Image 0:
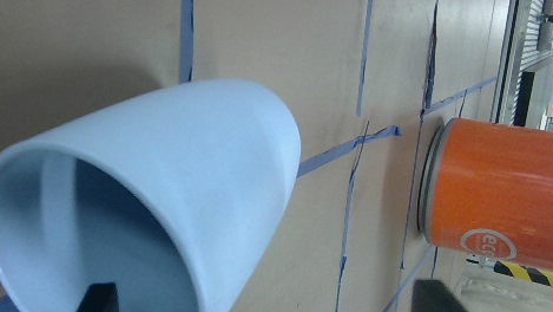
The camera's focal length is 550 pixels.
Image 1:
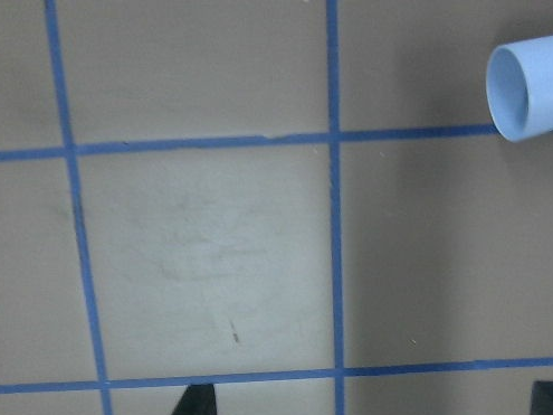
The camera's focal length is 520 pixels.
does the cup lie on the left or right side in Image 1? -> Right
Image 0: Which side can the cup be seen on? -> Left
